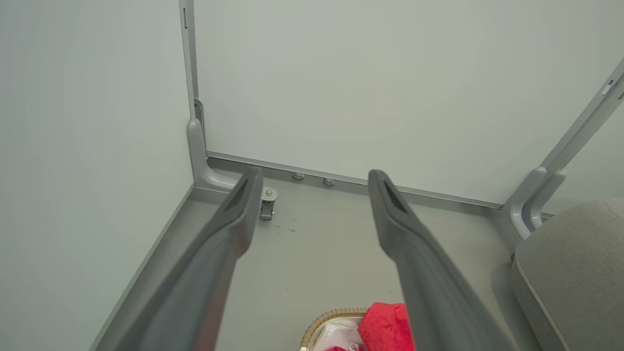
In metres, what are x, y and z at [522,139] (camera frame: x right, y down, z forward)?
(0.555, -0.094, 0.680)

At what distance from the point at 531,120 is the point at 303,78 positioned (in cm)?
58.1

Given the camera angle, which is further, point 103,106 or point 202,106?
point 202,106

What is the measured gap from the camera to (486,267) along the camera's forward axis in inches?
28.50

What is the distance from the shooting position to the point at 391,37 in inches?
21.24

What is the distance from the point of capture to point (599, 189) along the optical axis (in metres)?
0.774

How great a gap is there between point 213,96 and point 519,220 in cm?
93.8

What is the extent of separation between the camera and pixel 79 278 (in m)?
0.319

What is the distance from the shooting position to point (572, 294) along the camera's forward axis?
1.537ft

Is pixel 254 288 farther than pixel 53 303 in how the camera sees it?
Yes

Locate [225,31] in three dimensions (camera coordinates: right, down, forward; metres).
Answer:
(-0.186, -0.311, 0.543)

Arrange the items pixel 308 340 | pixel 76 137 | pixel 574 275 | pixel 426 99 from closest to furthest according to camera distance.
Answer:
pixel 76 137 < pixel 308 340 < pixel 574 275 < pixel 426 99

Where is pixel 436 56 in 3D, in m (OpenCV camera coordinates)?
(0.272, -0.259, 0.560)

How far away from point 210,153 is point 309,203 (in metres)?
0.321

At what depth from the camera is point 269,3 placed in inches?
19.93

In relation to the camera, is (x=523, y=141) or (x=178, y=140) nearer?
(x=178, y=140)

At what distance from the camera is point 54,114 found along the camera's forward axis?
23.7cm

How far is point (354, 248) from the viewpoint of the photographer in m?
0.691

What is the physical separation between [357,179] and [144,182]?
0.548m

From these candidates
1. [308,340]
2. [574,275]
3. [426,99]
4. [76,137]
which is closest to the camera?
[76,137]

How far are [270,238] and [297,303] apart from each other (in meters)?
0.169

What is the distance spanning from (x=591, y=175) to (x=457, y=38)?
0.624 metres

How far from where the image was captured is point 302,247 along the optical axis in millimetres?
664
